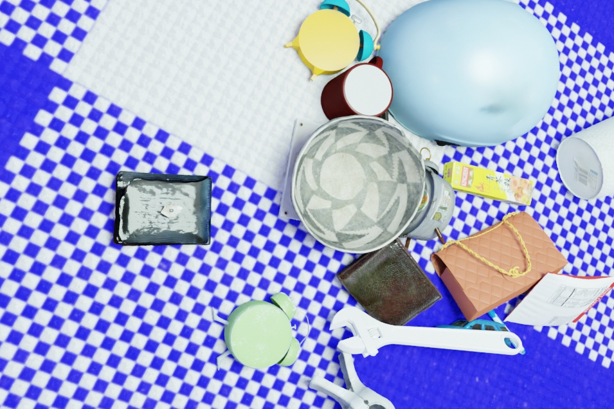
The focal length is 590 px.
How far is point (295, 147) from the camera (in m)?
0.797
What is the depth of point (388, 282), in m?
0.797
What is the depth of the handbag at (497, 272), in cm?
87.1
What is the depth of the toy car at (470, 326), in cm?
86.5
